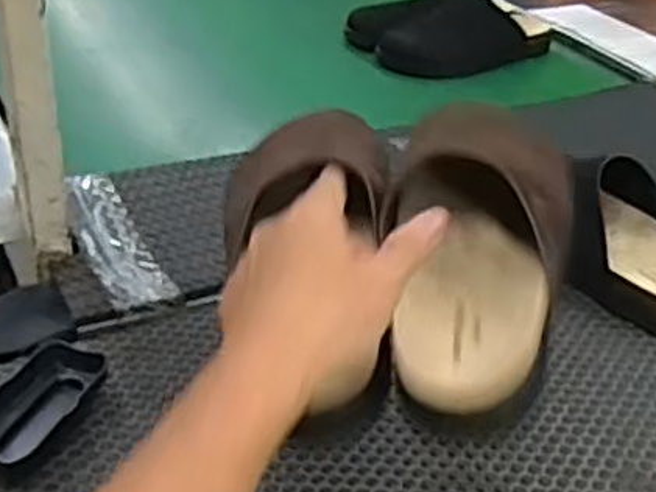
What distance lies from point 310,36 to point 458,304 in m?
0.975

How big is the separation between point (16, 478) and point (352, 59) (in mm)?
881

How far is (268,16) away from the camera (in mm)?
1497

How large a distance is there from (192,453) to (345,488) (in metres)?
0.281

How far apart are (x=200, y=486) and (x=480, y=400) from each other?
0.521 ft

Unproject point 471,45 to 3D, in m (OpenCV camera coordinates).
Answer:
(0.198, -0.276, 1.317)

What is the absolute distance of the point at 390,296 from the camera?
1.384ft

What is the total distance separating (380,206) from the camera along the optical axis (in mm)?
523

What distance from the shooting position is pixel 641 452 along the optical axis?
0.642m

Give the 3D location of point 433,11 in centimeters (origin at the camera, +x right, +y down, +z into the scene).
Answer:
(14.4, -31.9, 130.4)

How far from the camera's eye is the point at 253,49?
1388mm

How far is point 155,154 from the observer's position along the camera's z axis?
3.597ft

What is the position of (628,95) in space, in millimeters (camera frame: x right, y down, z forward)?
(349, -175, 1101)

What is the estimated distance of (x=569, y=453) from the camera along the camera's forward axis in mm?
638

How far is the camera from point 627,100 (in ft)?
3.591

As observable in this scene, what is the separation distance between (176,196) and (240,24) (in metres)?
0.637

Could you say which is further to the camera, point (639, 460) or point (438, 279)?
point (639, 460)

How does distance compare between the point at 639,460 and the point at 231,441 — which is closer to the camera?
the point at 231,441

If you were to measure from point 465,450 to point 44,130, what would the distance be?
0.403 m

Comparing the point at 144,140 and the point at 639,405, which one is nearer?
the point at 639,405

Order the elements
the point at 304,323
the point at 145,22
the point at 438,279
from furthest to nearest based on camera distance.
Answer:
1. the point at 145,22
2. the point at 438,279
3. the point at 304,323

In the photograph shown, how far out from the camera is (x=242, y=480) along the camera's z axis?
1.151ft

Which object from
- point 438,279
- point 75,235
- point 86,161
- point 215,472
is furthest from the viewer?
point 86,161
